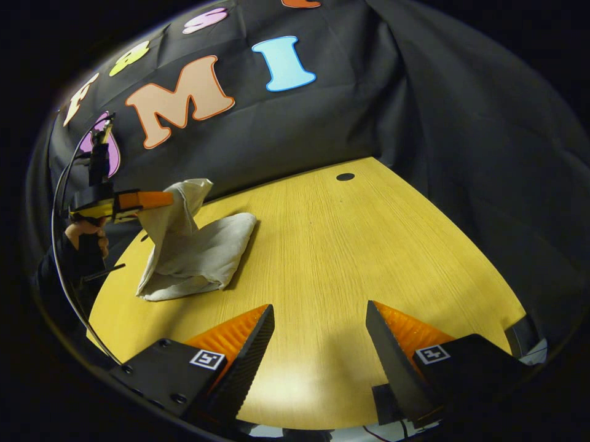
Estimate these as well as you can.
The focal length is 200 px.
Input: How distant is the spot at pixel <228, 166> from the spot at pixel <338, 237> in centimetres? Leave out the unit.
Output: 53.1
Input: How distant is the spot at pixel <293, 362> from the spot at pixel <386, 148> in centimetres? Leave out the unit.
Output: 79.7
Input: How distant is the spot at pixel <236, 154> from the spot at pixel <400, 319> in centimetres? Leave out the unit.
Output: 71.4
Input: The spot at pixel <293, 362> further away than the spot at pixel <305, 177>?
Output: nope
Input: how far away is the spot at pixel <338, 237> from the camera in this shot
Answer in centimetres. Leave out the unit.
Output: 36.9
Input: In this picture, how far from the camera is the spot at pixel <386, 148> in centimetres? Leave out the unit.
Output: 66.5
